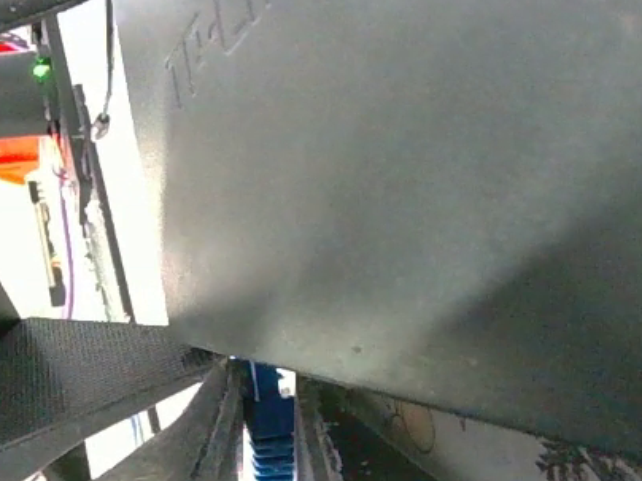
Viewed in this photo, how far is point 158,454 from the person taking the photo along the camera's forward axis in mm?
87

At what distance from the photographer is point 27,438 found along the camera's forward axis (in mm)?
147

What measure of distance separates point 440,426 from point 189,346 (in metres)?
0.07

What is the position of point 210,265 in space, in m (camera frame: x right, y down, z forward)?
(-0.022, 0.005, 0.133)

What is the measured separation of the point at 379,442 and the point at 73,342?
0.11 m

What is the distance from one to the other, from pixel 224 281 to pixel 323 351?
3.2 centimetres

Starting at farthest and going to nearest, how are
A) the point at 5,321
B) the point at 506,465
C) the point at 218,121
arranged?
the point at 5,321 → the point at 218,121 → the point at 506,465

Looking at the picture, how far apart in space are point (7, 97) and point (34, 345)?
36.0 centimetres

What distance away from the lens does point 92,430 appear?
0.15 m

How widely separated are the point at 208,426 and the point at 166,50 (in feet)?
0.24

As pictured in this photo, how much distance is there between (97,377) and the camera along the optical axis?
0.526 feet

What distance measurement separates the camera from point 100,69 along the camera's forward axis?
14.93 inches

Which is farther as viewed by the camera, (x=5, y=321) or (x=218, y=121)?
(x=5, y=321)

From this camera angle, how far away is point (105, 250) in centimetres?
43.3

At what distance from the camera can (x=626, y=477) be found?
0.237 ft

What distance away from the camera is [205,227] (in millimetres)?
131

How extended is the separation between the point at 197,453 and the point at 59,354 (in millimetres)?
101

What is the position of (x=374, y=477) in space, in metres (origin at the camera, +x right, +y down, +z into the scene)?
(0.006, 0.028, 0.081)

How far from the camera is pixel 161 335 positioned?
0.17 meters

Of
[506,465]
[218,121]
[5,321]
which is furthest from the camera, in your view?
[5,321]

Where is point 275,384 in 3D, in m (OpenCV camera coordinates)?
(-0.009, 0.029, 0.136)

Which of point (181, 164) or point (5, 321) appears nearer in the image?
point (181, 164)
